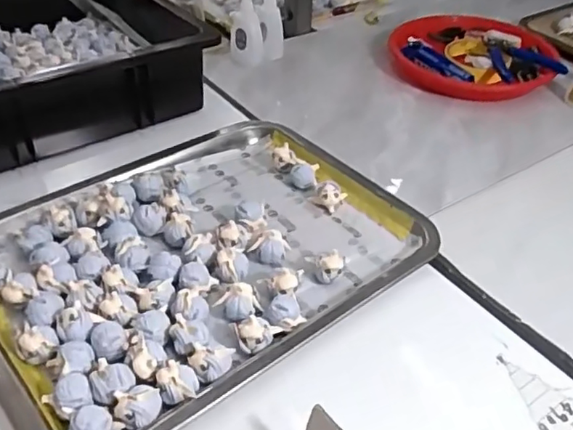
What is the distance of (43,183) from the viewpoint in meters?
0.541

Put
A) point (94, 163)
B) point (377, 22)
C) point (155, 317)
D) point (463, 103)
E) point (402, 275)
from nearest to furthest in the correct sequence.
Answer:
1. point (155, 317)
2. point (402, 275)
3. point (94, 163)
4. point (463, 103)
5. point (377, 22)

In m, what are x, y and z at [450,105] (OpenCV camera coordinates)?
(0.190, -0.126, 0.670)

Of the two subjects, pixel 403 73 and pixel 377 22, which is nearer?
pixel 403 73

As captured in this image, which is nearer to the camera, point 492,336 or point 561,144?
point 492,336

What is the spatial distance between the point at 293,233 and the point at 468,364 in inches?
6.90

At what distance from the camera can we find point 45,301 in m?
0.385

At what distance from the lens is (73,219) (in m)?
0.463

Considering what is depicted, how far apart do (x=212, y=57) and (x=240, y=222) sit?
14.57 inches

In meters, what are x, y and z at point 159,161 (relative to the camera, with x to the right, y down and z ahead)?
(-0.118, -0.049, 0.532)

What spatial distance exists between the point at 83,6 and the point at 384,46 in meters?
0.400

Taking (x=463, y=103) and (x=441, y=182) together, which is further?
(x=463, y=103)

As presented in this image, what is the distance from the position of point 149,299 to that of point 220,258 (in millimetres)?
61

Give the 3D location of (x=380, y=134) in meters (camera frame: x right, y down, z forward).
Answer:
(0.100, -0.085, 0.612)

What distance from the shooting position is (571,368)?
1.285ft

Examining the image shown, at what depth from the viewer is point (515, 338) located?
1.335ft

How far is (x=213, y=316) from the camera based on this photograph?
40.3 centimetres

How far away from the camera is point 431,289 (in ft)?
1.388

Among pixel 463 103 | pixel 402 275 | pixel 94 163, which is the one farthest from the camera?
pixel 463 103

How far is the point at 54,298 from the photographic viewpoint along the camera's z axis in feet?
1.291

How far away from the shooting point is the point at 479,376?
378mm

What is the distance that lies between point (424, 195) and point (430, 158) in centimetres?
6.5

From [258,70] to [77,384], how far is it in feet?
1.613
